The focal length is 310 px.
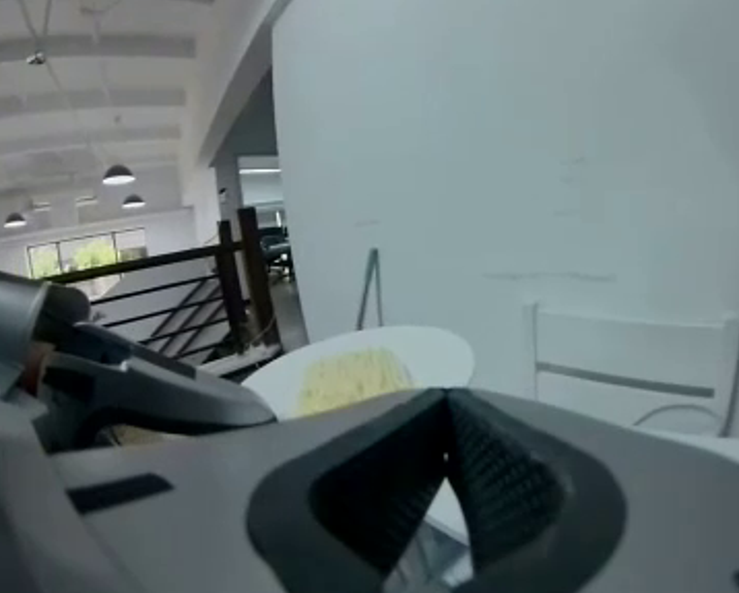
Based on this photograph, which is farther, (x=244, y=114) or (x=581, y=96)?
(x=244, y=114)

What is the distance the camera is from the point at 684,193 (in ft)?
0.898

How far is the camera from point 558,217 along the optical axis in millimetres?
452

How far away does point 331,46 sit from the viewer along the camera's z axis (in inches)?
34.70

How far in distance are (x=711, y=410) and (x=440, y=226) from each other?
62.6 cm

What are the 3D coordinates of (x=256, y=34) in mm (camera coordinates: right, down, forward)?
(-694, -1345, 1334)

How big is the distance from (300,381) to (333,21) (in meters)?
1.169

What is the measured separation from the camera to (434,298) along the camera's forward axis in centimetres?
77.8

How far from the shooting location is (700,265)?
0.929 ft

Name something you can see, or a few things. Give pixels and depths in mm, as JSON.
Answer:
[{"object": "plate", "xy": [356, 370], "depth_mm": 204}]

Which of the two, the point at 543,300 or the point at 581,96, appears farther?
the point at 543,300

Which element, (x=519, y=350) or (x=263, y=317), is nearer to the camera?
(x=519, y=350)

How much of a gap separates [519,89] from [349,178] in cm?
61.9

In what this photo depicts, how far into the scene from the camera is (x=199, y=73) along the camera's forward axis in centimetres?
302.8

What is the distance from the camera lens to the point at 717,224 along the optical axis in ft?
0.813

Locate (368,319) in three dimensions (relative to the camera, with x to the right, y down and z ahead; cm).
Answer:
(-0.4, 7.7, 108.4)

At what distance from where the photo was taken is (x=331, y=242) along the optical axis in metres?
1.166

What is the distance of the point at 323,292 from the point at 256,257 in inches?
56.48
